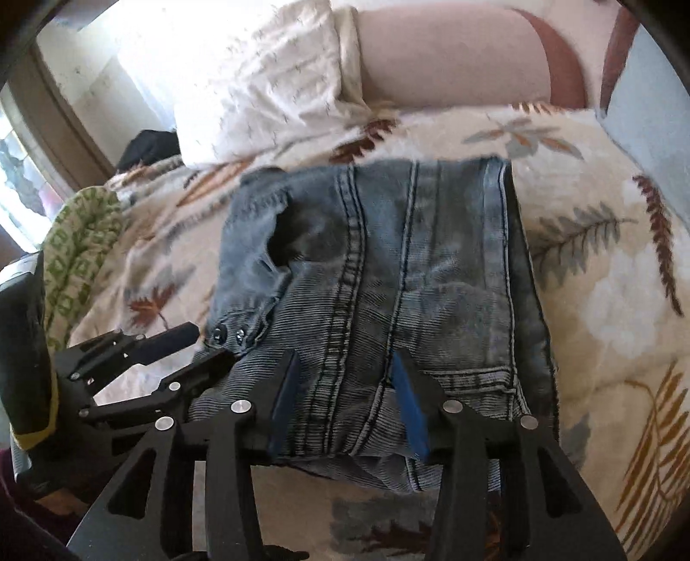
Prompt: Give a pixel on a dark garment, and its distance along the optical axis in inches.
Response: x=148, y=149, 19.4 inches

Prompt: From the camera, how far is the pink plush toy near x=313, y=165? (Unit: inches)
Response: No pink plush toy in this image.

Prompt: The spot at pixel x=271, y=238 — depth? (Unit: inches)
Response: 6.0 inches.

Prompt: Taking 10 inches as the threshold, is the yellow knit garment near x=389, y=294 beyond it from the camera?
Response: Not in this picture.

